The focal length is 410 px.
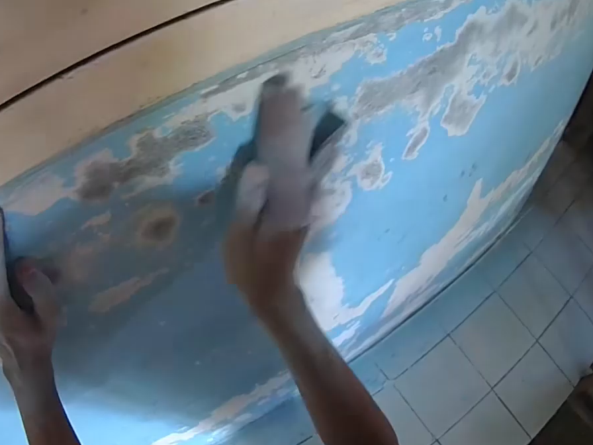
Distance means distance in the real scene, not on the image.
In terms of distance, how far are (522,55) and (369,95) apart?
359mm

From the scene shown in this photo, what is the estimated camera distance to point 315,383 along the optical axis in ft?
1.19

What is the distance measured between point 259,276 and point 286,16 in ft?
0.64

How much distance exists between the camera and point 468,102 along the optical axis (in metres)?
0.50

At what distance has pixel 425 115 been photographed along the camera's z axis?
0.45m

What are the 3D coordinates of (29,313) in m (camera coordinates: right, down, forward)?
(-0.194, 0.072, 0.249)

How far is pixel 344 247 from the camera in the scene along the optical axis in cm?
57.8

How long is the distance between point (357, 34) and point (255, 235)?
0.568 ft

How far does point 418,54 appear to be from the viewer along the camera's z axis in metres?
0.35

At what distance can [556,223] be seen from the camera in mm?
1772

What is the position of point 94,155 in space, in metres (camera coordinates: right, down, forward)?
(-0.125, -0.040, 0.228)

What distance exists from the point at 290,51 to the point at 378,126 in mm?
165

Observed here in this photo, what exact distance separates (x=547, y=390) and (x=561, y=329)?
288mm

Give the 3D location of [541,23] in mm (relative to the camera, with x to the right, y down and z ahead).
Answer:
(387, -290, 488)

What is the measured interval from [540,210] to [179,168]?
6.594ft

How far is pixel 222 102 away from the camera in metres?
0.26

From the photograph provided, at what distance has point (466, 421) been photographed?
1.31 m

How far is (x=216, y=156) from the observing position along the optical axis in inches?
11.46
